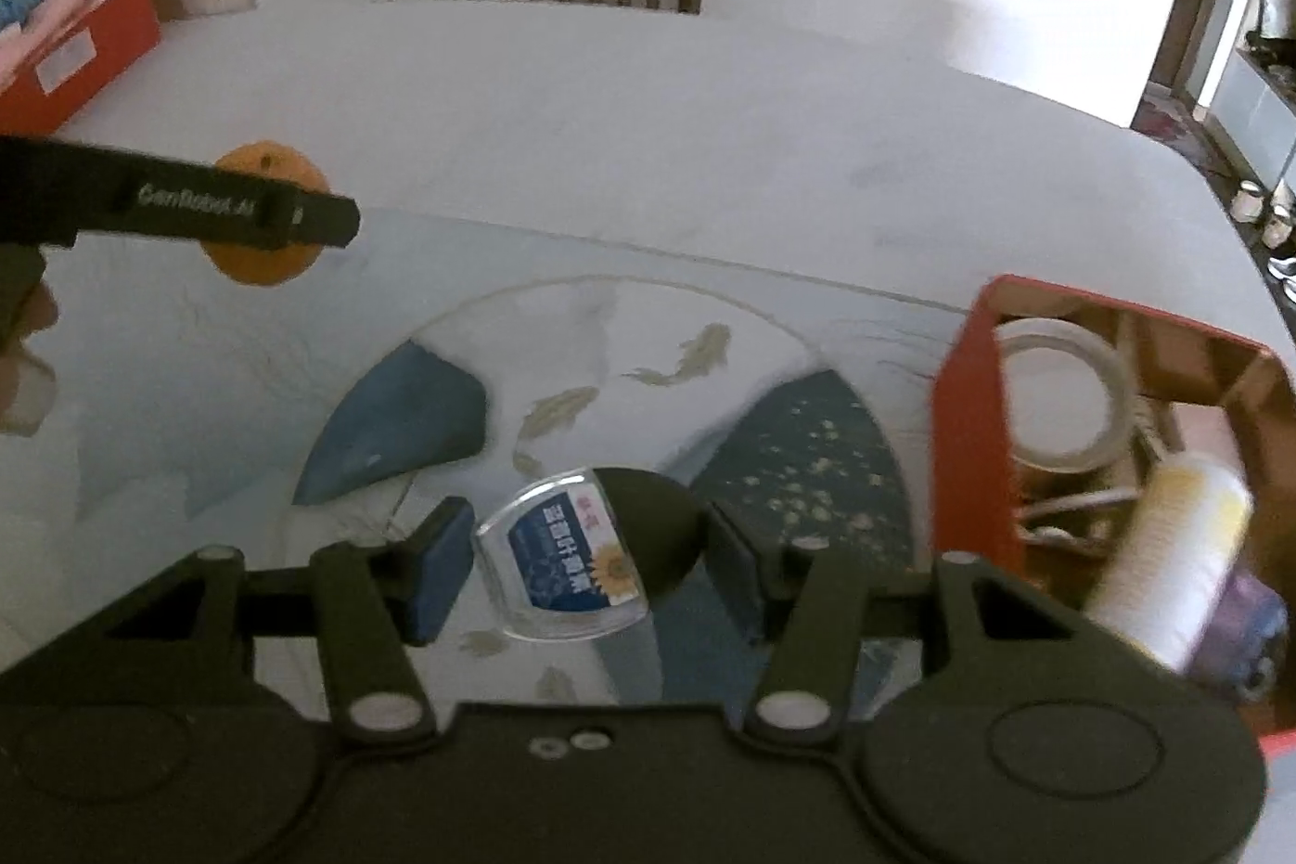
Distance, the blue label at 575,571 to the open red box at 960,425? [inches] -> 6.8 in.
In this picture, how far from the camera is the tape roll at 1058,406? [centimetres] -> 22.3 cm.
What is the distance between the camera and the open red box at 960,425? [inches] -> 9.1 in.
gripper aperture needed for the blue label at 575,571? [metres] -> 0.016 m.
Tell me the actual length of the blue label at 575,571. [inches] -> 0.9 in.
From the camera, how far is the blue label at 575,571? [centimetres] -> 13.3 cm.
